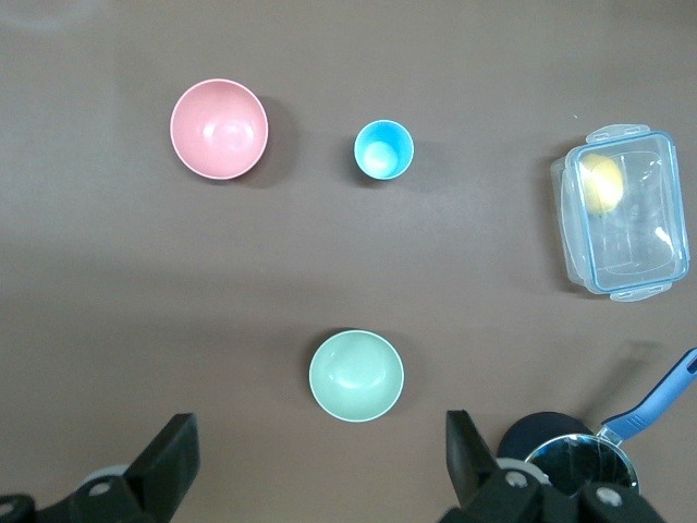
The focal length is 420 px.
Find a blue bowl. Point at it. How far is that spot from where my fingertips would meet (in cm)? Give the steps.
Where the fingertips would meet: pixel (323, 416), depth: about 16.4 cm
Blue bowl: pixel (383, 149), depth: about 61.6 cm
Ahead = object depth - fingertip depth = 61.6 - 16.4 = 45.2 cm
Right of the fingertips: about 5.9 cm
Down from the fingertips: about -22.5 cm
Distance = sqrt(ahead^2 + right^2 + down^2) = sqrt(45.2^2 + 5.9^2 + (-22.5)^2) = 50.8 cm
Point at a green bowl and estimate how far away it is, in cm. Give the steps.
Position in the image: (356, 371)
Edges: (309, 376), (403, 376)
Apparent size = 403 - 309 = 94 px
Actual size: about 13.8 cm
Distance = focal length * actual size / apparent size = 420 * 13.8 / 94 = 61.7 cm
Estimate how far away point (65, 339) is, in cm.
65.3
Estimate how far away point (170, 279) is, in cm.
64.2
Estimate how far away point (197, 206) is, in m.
0.632
